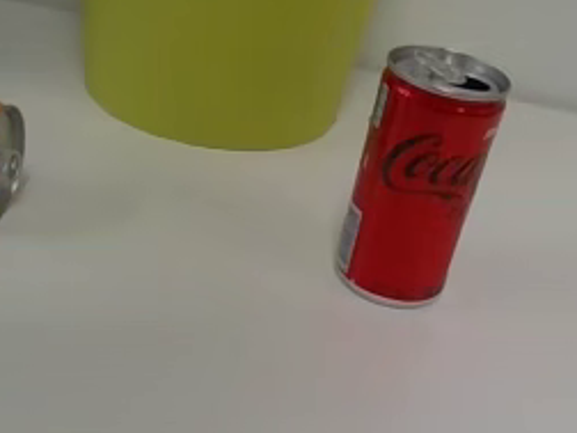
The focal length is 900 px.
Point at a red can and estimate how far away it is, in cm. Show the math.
Position in the image: (429, 138)
Edges: (374, 299), (455, 54)
Apparent size = √((455 - 374)² + (299 - 54)²) = 258 px
Physical size ≈ 11.1 cm
Distance from the camera = focal length × physical size / apparent size = 900 × 11.1 / 258 = 38.7 cm
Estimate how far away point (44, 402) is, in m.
0.313
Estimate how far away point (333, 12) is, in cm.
47.6
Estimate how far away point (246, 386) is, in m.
0.340
